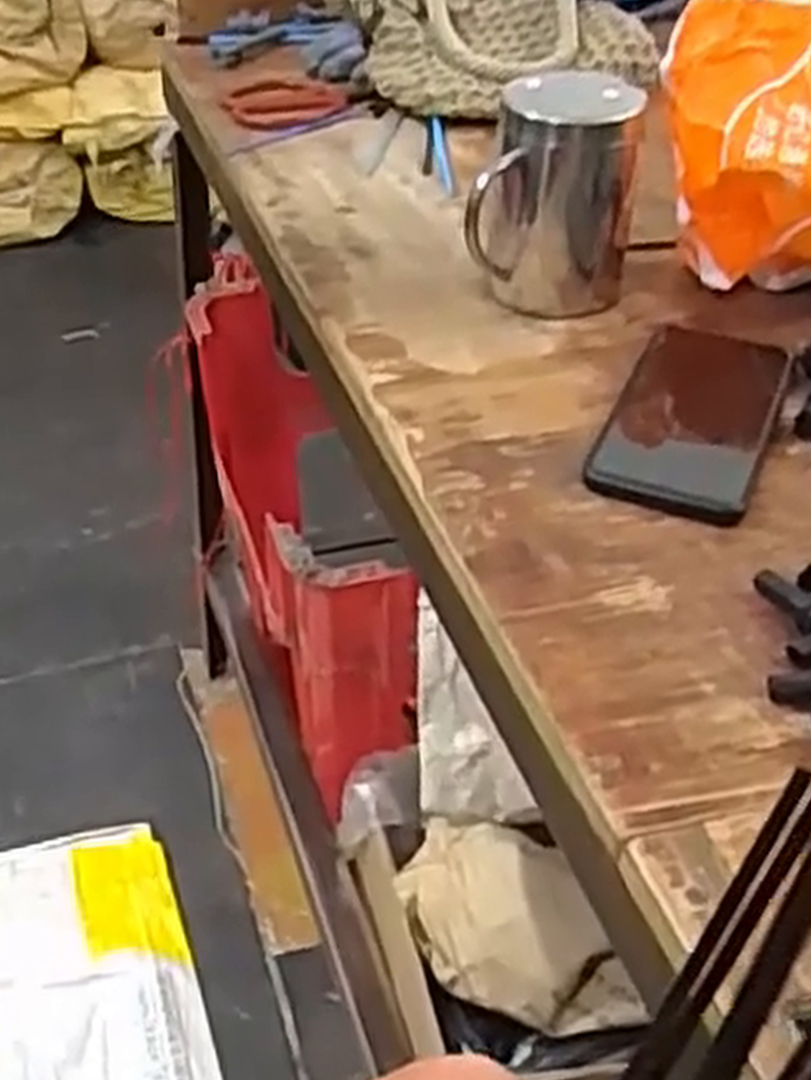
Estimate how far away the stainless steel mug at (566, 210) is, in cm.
74.9
